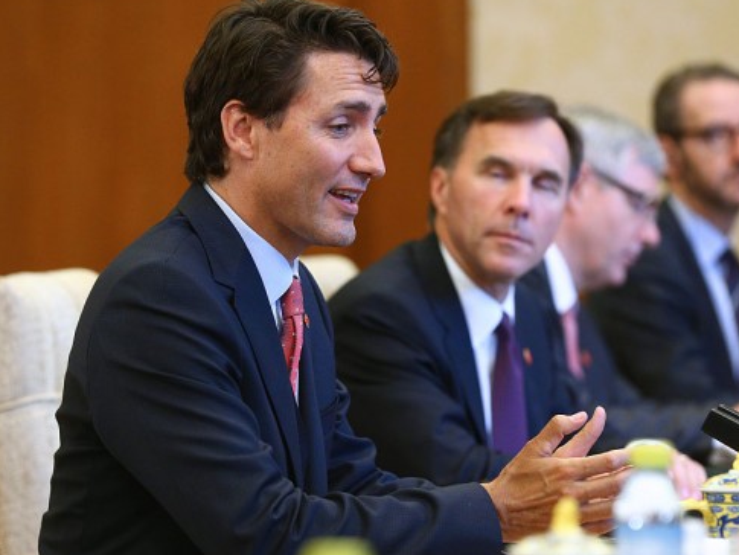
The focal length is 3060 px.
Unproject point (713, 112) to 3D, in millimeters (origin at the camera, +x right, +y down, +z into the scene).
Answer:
(1139, -547, 10130)

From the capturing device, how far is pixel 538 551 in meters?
2.65

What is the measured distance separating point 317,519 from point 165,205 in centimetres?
472

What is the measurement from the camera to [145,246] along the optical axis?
4.25 m

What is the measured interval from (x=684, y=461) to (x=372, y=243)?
124 inches

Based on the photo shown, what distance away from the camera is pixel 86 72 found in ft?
27.7

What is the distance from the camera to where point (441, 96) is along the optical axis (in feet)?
30.0

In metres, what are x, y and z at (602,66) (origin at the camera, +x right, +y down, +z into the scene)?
(0.77, -0.70, 10.17)

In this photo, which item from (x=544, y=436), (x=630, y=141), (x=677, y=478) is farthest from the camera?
(x=630, y=141)

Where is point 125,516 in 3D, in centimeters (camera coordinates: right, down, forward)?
(-33, 32, 413)

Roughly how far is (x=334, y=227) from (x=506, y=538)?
68cm

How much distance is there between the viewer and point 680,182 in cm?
1023

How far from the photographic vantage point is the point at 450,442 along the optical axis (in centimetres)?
582

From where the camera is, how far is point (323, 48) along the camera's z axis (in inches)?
182

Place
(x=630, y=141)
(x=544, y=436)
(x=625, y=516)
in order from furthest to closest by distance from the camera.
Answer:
(x=630, y=141) → (x=544, y=436) → (x=625, y=516)

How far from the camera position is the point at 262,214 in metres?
4.56

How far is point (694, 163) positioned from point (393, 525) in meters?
6.36

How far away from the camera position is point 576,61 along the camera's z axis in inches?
397

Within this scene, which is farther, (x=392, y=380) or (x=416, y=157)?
(x=416, y=157)

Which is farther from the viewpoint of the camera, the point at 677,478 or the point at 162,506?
the point at 677,478

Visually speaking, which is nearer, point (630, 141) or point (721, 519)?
point (721, 519)

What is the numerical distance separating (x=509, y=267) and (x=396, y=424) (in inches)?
24.8

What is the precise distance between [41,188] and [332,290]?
1840mm
